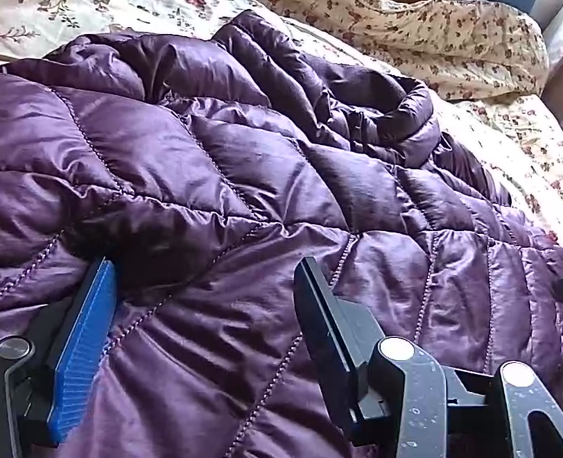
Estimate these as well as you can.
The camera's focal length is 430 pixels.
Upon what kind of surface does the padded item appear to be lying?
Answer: A cloth-covered surface, possibly a bed
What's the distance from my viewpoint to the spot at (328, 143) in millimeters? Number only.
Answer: 267
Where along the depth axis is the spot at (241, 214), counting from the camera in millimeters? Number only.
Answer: 158
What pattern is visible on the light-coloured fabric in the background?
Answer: The fabric bears a print of small reddish flowers and foliage on a cream background.
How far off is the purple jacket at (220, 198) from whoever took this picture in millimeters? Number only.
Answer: 155
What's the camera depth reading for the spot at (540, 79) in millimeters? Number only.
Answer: 1071
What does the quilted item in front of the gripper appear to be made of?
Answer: It appears to be made of a smooth, shiny synthetic fabric with soft padding inside.
